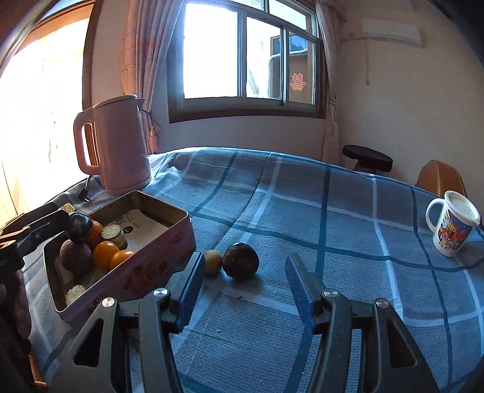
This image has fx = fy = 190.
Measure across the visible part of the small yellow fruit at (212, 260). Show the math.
Real size: about 3.0 cm
Edge pixels: (212, 249), (214, 276)
Apparent size = sqrt((214 - 212)^2 + (276 - 249)^2) = 27 px
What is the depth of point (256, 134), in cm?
149.2
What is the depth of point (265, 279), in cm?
19.3
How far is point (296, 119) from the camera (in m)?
1.715
